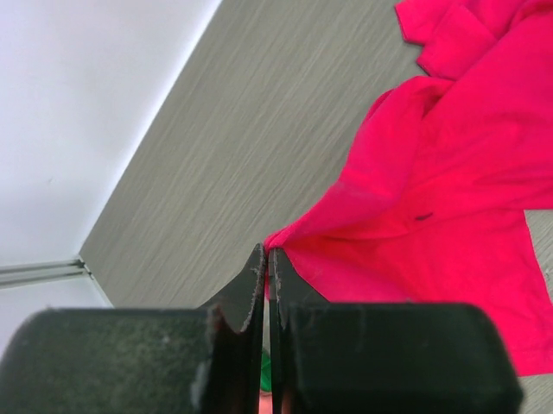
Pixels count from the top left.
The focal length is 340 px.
Give me the depth of point (429, 23). In cm, please. A rough figure will do.

39

How far away does point (125, 243) sit from the point where this was shot, in cm? A rough figure will do.

63

What's the camera depth reading for point (256, 222), in cm? A rough figure will do.

50

Where along the depth axis is point (464, 157), counting from the camera, in cm? A rough figure will do.

37

the camera and point (488, 309) less than 71 cm apart?

yes

Is the distance from the camera to point (401, 75) smaller than the distance from the camera to point (493, 44)?

no

Based on this photo, what's the distance between point (256, 222) and point (493, 44), in cm? A rough figure will do.

36

